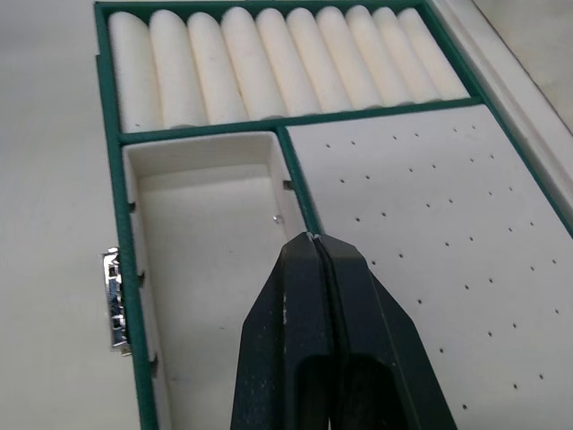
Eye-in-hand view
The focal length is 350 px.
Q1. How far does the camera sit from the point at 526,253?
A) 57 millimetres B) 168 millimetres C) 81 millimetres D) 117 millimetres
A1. D

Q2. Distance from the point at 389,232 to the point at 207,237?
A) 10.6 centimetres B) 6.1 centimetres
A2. B

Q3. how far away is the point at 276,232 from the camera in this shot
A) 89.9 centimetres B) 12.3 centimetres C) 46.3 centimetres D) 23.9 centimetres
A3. B

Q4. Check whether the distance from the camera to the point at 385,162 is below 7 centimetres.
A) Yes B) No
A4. B

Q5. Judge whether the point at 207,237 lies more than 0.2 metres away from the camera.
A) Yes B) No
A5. B

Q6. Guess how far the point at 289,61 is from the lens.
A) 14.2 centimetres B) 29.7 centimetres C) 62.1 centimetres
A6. A

